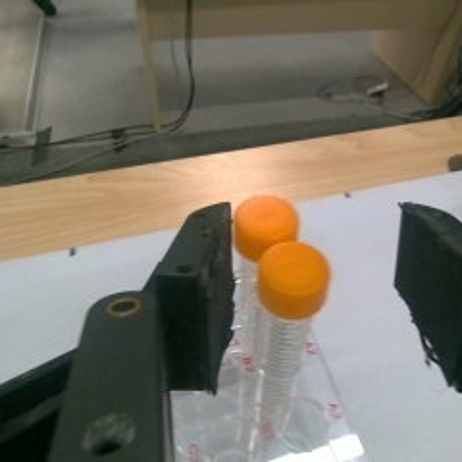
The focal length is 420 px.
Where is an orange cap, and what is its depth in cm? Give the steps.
Position in the image: (295, 268)
Edge pixels: (293, 243), (293, 318)
Apparent size = 318 − 243 = 75 px
True size ≈ 2.0 cm
Depth = focal length × true size / apparent size = 420 × 2.0 / 75 = 11.2 cm
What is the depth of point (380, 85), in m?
1.918
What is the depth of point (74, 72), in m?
1.844
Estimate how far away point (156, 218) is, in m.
0.322
